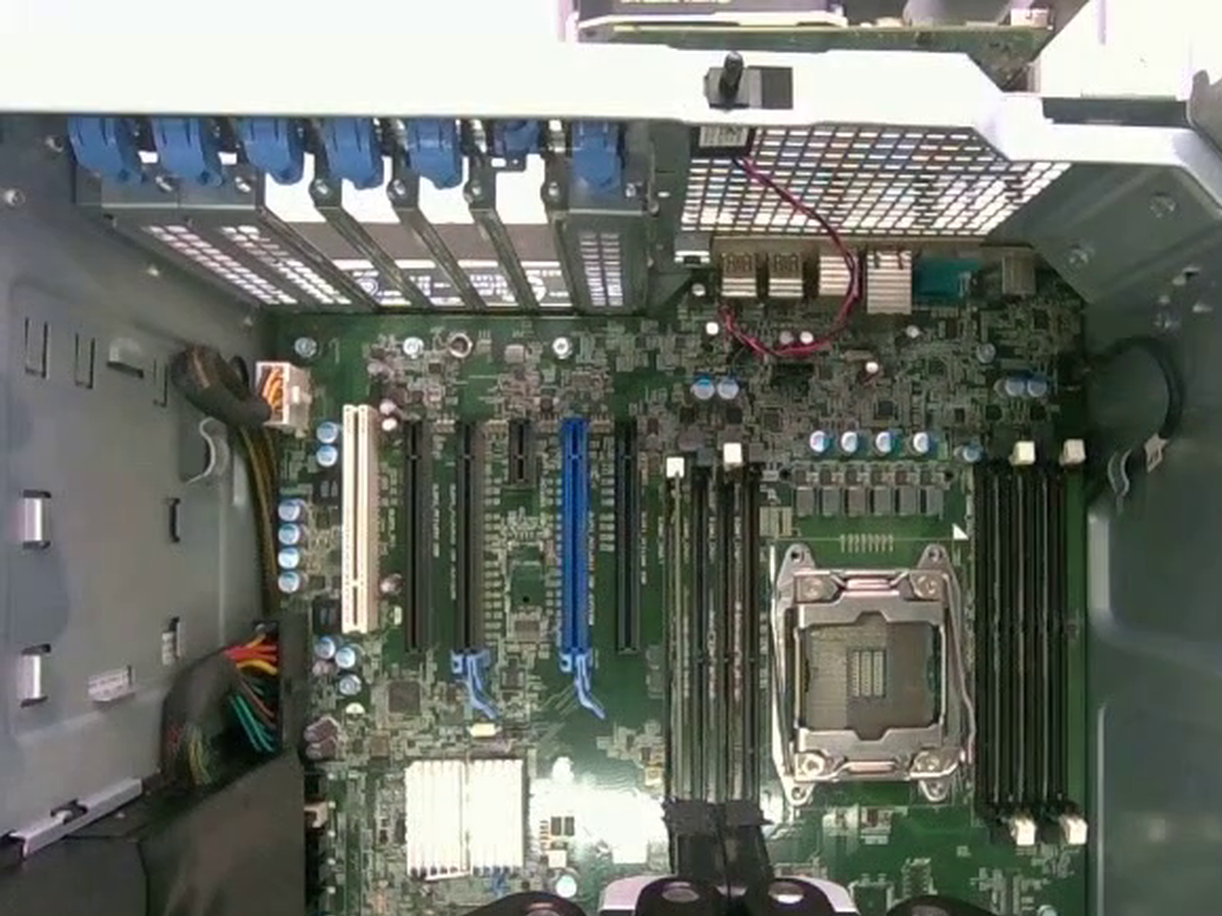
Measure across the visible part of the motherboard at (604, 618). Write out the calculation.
Physical size ≈ 30.8 cm
Opposite edges: (314, 626), (1082, 606)
Size in pixels = sqrt((1082 - 314)^2 + (626 - 606)^2) = 768 px
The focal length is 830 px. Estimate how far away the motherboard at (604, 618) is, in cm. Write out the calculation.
Depth = focal length * physical size / size in pixels = 830 * 30.8 / 768 = 33.3 cm
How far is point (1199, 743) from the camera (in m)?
0.274
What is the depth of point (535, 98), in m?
0.181
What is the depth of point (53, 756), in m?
0.211
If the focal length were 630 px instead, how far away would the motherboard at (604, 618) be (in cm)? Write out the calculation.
Depth = focal length * physical size / size in pixels = 630 * 30.8 / 768 = 25.3 cm
